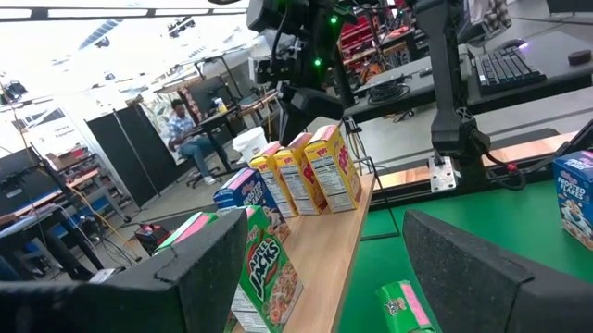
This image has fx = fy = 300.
Would you say the spot at [171, 252] lies more than 0.05 m from where the camera is?
Yes
which is deeper the spot at [415, 149] or the spot at [126, 187]
The spot at [126, 187]
From where this photo was taken, how far away is the spot at [492, 183]? Give it in m.
0.61 m
Distance of the spot at [64, 115] from the lens? Give it in m.
4.49 m
Tell which is farther away: the spot at [372, 90] or the spot at [237, 27].
The spot at [237, 27]
